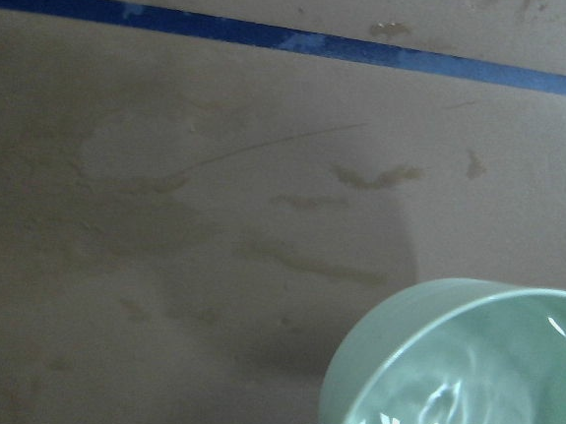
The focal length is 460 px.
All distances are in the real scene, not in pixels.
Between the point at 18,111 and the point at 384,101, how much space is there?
0.531 feet

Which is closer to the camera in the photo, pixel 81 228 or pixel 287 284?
pixel 81 228

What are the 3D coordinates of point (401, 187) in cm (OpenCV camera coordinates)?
(5.9, -1.2, 22.8)

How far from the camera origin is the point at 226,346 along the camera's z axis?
8.76 inches

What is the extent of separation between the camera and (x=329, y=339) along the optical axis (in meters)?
0.232

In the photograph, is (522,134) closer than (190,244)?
No

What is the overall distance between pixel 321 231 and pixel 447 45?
110 mm

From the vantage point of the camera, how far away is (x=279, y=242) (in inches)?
8.66

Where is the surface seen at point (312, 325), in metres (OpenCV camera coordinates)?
(0.015, 0.057, 0.229)

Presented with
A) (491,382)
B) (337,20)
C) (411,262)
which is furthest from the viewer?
(411,262)

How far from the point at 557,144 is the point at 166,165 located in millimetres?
203

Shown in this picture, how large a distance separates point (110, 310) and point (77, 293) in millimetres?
16

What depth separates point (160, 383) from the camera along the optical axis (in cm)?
21.9

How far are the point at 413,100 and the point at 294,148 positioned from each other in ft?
0.210

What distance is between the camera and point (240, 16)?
0.666 ft

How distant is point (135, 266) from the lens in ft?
0.686

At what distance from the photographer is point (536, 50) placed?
9.12 inches

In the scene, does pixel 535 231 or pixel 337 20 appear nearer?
pixel 337 20

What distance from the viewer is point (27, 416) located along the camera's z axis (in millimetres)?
210

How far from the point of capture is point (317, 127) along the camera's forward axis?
21.6 cm

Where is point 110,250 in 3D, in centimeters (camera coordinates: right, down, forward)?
(-7.7, 1.7, 20.6)

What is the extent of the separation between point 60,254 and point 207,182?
7.1 centimetres

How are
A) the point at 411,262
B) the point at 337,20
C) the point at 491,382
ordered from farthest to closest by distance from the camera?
the point at 411,262 → the point at 337,20 → the point at 491,382
